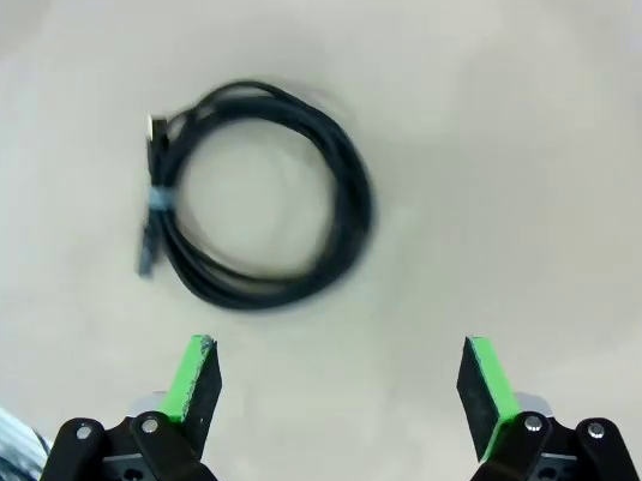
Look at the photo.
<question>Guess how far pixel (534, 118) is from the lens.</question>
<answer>231 mm.</answer>
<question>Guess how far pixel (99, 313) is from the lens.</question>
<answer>280 mm.</answer>
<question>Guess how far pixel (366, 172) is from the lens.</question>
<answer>245 mm.</answer>
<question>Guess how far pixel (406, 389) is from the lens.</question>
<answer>278 mm.</answer>
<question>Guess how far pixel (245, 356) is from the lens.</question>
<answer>279 mm.</answer>
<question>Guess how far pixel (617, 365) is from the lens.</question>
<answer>266 mm.</answer>
